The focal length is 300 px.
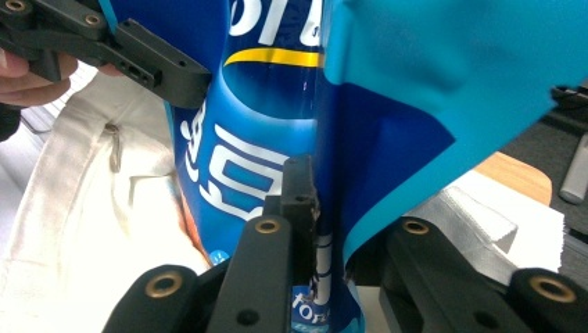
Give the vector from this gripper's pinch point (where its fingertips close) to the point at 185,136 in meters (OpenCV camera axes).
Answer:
(-0.058, -0.020, 0.023)

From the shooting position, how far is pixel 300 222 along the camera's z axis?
0.239ft

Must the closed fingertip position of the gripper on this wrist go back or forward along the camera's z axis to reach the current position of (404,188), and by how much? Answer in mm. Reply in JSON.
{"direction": "back", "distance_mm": 51}

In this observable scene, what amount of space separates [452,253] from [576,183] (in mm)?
1498

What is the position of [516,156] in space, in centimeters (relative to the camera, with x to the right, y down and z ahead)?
(95.3, -4.3, 127.8)

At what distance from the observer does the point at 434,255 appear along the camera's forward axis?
2.46 inches

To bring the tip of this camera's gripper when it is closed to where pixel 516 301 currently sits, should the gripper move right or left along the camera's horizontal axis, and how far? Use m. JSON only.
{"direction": "right", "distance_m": 0.030}

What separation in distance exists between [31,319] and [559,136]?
72.60 inches

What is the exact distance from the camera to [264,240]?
64 mm

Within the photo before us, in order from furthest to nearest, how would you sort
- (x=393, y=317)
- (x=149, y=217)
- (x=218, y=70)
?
(x=149, y=217) > (x=218, y=70) > (x=393, y=317)

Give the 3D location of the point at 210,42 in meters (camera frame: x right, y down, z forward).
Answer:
(-0.031, -0.046, 0.111)

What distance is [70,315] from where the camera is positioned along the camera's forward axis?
0.16 meters

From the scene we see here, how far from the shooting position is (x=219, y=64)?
4.35 inches

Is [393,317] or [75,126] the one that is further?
[75,126]

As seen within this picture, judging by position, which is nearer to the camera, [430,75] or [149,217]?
[430,75]

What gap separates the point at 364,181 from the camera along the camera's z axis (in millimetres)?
68

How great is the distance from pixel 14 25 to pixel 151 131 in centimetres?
12.5

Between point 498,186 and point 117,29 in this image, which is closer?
point 117,29

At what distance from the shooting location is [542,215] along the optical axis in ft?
0.93

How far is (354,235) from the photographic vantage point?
0.07 metres

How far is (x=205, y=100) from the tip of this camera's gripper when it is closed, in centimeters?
5.5

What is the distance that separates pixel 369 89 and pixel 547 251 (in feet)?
0.98

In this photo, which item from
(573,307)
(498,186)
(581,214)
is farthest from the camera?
(581,214)

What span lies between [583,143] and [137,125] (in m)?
1.75

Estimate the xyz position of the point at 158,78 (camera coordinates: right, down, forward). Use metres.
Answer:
(-0.056, -0.036, 0.124)

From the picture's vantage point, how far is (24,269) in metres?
0.15
